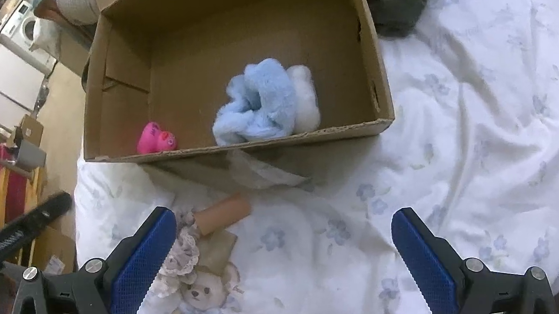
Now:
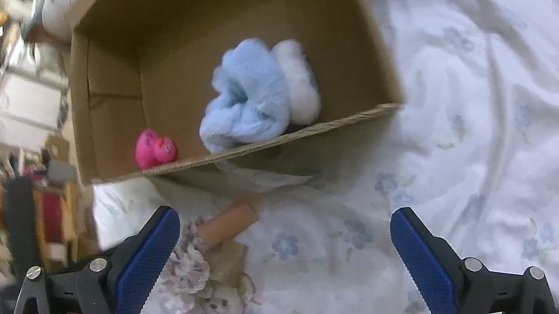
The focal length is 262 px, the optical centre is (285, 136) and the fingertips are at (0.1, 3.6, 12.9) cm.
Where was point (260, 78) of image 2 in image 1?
[277, 91]
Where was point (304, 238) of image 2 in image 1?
[291, 233]
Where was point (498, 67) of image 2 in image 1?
[466, 109]
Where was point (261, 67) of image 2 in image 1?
[279, 82]
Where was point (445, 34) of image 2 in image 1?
[426, 79]
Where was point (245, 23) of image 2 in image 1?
[261, 42]
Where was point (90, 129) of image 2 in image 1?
[100, 109]
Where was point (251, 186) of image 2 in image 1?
[249, 181]
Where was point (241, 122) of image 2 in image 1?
[254, 125]
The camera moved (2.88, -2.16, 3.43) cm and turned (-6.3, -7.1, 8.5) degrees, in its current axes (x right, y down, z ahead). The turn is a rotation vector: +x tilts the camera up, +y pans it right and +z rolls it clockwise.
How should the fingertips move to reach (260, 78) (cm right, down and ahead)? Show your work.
Match in image 1: (277, 91)
Lens distortion: small
Without the rotation = (277, 91) rotated by (6.3, 7.1, -8.5) degrees = (301, 60)
Parallax in x = 301 - 260 = 41 px
Pixels from centre = 301 - 285 = 16 px
Depth = (focal length * move right - pixels from centre * move ahead) / parallax = (262 * 2.88 - 16 * 3.43) / 41 = (754.56 - 54.88) / 41 = 699.68 / 41 = 17.1 cm
Right of the camera = (x - centre x) * depth / focal length = (260 - 285) * 17.1 / 262 = -1.6 cm
Down from the camera = (y - centre y) * depth / focal length = (78 - 136) * 17.1 / 262 = -3.8 cm
Offset = (right, down, depth) - fingertips = (-1.6, -3.8, 17.1) - (0.1, 3.6, 12.9) = (-1.7, -7.4, 4.2) cm
If I closed now, would that point be between the fingertips? no
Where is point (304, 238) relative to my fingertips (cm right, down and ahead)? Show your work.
Match in image 1: (291, 233)
Lens distortion: small
Without the rotation = (291, 233) rotated by (6.3, 7.1, -8.5) degrees = (335, 198)
Parallax in y = 198 - 238 = -40 px
Pixels from centre = 198 - 136 = 62 px
Depth = (focal length * move down - pixels from centre * move ahead) / parallax = (262 * (-2.16) - 62 * 3.43) / (-40) = (-565.92 - 212.66) / (-40) = -778.58 / (-40) = 19.5 cm
Right of the camera ≈ 1.5 cm
Down from the camera ≈ 8.1 cm
Offset = (right, down, depth) - fingertips = (1.5, 8.1, 19.5) - (0.1, 3.6, 12.9) = (1.4, 4.5, 6.6) cm
If I closed now, would that point be between the fingertips? no
